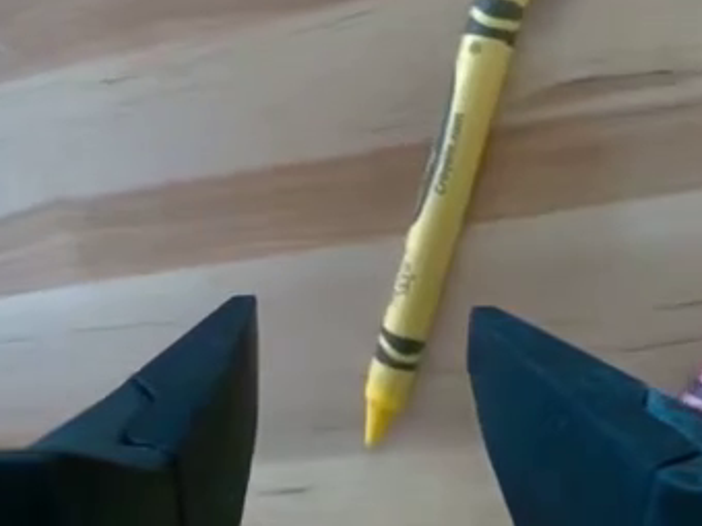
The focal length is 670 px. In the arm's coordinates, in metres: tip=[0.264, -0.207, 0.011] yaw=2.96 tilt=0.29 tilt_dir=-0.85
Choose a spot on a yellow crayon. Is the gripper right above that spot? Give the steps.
Yellow crayon: at (442, 182)
Going straight down, the gripper lands at: (394, 299)
Error right in the picture ≈ 0.007 m
Error up in the picture ≈ 0.022 m
Picture right, in the arm's axes = (cos(yaw), sin(yaw)) = (cos(2.96), sin(2.96)) = (-0.984, 0.181)
Picture up, in the arm's axes = (-sin(yaw), cos(yaw)) = (-0.181, -0.984)
Move = error right · picture right + error up · picture up = 0.007 · (-0.984, 0.181) + 0.022 · (-0.181, -0.984) = (-0.011, -0.020) m
New position = tip + move = (0.264, -0.207) + (-0.011, -0.020) = (0.253, -0.227) m
Length of the move = √((-0.011)² + (-0.020)²) = 0.023 m
Lined up (within 0.02 m)? 0.023 ≥ 0.02, so no
